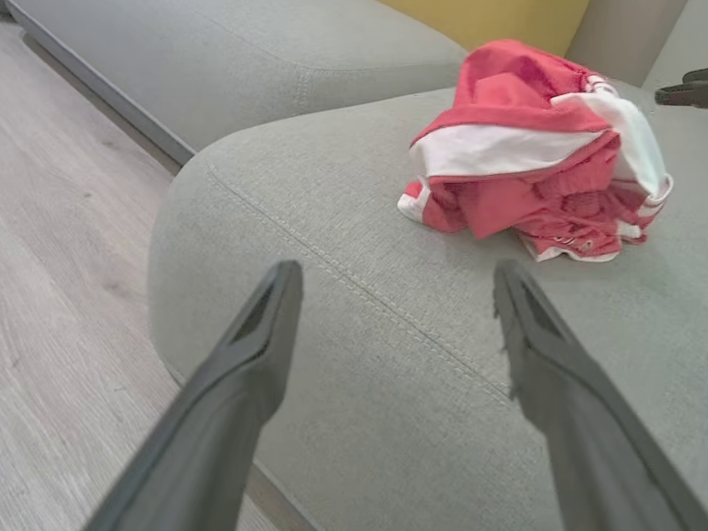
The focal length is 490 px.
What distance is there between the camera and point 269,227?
0.388m

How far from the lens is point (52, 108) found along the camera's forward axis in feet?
3.556

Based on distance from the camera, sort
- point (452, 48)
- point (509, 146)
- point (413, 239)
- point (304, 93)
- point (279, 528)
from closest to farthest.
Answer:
point (509, 146) < point (413, 239) < point (279, 528) < point (304, 93) < point (452, 48)

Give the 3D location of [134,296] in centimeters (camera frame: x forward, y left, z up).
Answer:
(73.5, 30.8, -4.1)

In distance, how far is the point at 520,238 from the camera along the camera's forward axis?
37.0cm

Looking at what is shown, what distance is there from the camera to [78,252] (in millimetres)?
782

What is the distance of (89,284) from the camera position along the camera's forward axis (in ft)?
2.419

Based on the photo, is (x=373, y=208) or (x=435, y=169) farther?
(x=373, y=208)

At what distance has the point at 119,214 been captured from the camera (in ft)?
2.840

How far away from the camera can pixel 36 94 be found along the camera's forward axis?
3.660ft

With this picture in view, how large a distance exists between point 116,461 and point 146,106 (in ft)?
2.100

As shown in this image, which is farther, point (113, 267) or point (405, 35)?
point (405, 35)

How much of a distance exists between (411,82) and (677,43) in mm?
855

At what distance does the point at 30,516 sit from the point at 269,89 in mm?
561

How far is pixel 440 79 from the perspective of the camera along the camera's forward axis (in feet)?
2.857

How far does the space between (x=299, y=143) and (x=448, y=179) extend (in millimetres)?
188

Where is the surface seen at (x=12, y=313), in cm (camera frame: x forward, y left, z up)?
(67.5, 43.5, -5.9)

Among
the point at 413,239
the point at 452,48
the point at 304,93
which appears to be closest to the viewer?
the point at 413,239

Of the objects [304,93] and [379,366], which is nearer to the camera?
[379,366]

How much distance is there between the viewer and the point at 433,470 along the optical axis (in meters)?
0.319

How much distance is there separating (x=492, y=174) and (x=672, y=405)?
0.183 m

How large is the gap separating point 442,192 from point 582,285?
126 millimetres

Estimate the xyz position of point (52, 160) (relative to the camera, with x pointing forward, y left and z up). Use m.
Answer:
(0.945, 0.557, 0.197)
